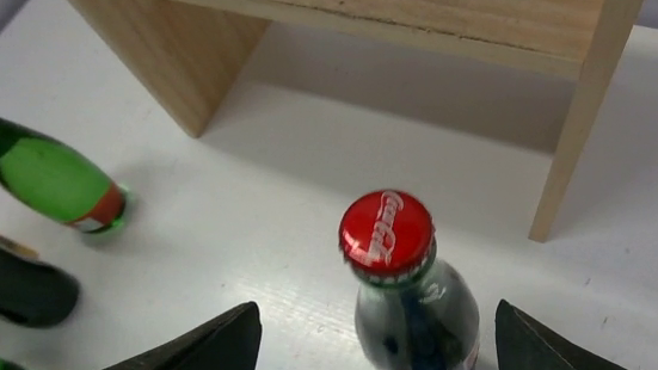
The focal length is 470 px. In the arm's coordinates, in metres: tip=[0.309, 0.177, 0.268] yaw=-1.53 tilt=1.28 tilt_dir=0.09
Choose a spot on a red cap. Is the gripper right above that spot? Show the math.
Red cap: at (386, 228)
Spot straight below the gripper: (401, 351)
Error right in the image ~ 0.009 m (measured in the arm's xy plane; from this camera angle, the point appears left of the landing spot)
Error up in the image ~ 0.017 m
Image right, in the arm's axes = (cos(yaw), sin(yaw)) = (cos(-1.53), sin(-1.53)) = (0.041, -0.999)
Image up, in the arm's axes = (-sin(yaw), cos(yaw)) = (0.999, 0.041)
Move = error right * image right + error up * image up = 0.009 * (0.041, -0.999) + 0.017 * (0.999, 0.041) = (0.017, -0.008) m
Target = tip + move = (0.309, 0.177) + (0.017, -0.008) = (0.326, 0.169) m
Length of the move = sqrt(0.017**2 + (-0.008)**2) = 0.019 m
Lined up (within 0.02 m)? 0.019 < 0.02, so yes
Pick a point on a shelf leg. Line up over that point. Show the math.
Shelf leg: at (186, 50)
Spot straight below the gripper: (401, 351)
Error right in the image ~ -0.233 m
Error up in the image ~ 0.331 m
Image right, in the arm's axes = (cos(yaw), sin(yaw)) = (cos(-1.53), sin(-1.53)) = (0.041, -0.999)
Image up, in the arm's axes = (-sin(yaw), cos(yaw)) = (0.999, 0.041)
Move = error right * image right + error up * image up = -0.233 * (0.041, -0.999) + 0.331 * (0.999, 0.041) = (0.321, 0.246) m
Target = tip + move = (0.309, 0.177) + (0.321, 0.246) = (0.630, 0.423) m
Length of the move = sqrt(0.321**2 + 0.246**2) = 0.404 m
Lined up before the move (within 0.02 m)? 0.404 >= 0.02, so no
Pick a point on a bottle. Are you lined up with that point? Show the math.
Bottle: at (43, 172)
Spot straight below the gripper: (401, 351)
Error right in the image ~ -0.332 m
Error up in the image ~ 0.186 m
Image right, in the arm's axes = (cos(yaw), sin(yaw)) = (cos(-1.53), sin(-1.53)) = (0.041, -0.999)
Image up, in the arm's axes = (-sin(yaw), cos(yaw)) = (0.999, 0.041)
Move = error right * image right + error up * image up = -0.332 * (0.041, -0.999) + 0.186 * (0.999, 0.041) = (0.172, 0.339) m
Target = tip + move = (0.309, 0.177) + (0.172, 0.339) = (0.481, 0.516) m
Length of the move = sqrt(0.172**2 + 0.339**2) = 0.380 m
Lined up (within 0.02 m)? 0.380 >= 0.02, so no
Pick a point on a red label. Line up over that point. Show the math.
Red label: at (108, 210)
Spot straight below the gripper: (401, 351)
Error right in the image ~ -0.327 m
Error up in the image ~ 0.186 m
Image right, in the arm's axes = (cos(yaw), sin(yaw)) = (cos(-1.53), sin(-1.53)) = (0.041, -0.999)
Image up, in the arm's axes = (-sin(yaw), cos(yaw)) = (0.999, 0.041)
Move = error right * image right + error up * image up = -0.327 * (0.041, -0.999) + 0.186 * (0.999, 0.041) = (0.172, 0.334) m
Target = tip + move = (0.309, 0.177) + (0.172, 0.334) = (0.481, 0.511) m
Length of the move = sqrt(0.172**2 + 0.334**2) = 0.376 m
Lined up before the move (within 0.02 m)? 0.376 >= 0.02, so no
